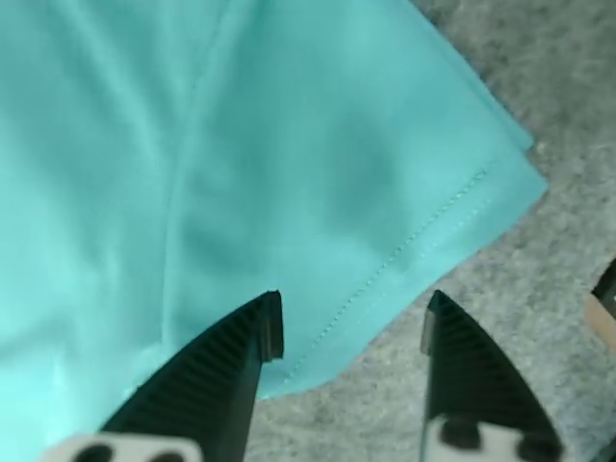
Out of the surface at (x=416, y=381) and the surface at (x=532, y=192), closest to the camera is the surface at (x=532, y=192).
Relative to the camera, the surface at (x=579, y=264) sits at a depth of 5.4 inches.
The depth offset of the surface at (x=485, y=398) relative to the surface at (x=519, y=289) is -2.4 inches.
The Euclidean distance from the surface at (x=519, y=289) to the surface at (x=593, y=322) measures 1.4 inches.
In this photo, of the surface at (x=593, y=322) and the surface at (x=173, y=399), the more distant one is the surface at (x=593, y=322).
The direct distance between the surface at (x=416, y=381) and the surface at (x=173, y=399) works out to 4.4 inches.
